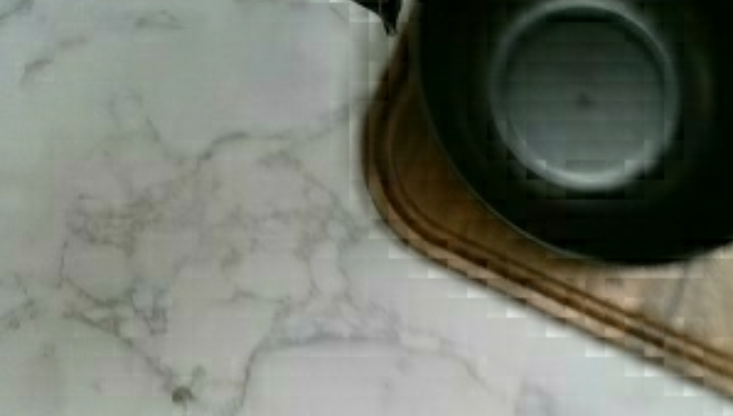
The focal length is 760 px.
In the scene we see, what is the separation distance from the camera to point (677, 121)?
35.3 centimetres

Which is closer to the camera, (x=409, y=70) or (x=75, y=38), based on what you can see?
(x=409, y=70)

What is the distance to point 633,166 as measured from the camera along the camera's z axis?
0.353 m

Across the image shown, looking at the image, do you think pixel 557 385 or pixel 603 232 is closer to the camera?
pixel 603 232

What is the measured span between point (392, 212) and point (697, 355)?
0.510 feet

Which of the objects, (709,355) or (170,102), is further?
(170,102)

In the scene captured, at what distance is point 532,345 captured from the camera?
14.19 inches

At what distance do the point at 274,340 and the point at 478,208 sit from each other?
4.55 inches

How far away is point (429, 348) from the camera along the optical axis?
1.194ft

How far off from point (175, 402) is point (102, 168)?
11.8 centimetres

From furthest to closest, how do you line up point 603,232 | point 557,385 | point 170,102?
point 170,102 > point 557,385 > point 603,232

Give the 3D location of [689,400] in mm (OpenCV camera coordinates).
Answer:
(152, 91, 353)

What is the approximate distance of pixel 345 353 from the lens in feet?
1.201

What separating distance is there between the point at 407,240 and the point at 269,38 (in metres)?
0.125

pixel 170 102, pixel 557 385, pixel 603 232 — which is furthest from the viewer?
pixel 170 102

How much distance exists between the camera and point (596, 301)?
1.142 feet

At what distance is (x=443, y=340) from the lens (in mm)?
364

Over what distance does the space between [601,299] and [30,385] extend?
0.269 meters

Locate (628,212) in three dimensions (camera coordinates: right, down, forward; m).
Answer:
(0.120, 0.002, 0.341)

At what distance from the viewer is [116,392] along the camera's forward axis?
1.215 feet

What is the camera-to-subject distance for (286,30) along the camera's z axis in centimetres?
38.7

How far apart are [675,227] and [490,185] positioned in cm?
8.1

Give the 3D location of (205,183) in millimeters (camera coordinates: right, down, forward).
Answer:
(-79, -12, 380)
